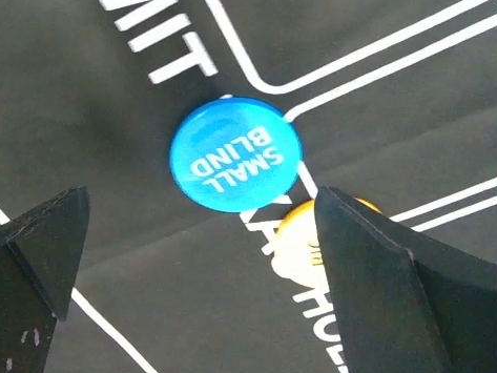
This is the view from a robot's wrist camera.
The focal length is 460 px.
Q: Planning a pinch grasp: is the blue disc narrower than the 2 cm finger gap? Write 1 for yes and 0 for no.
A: 0
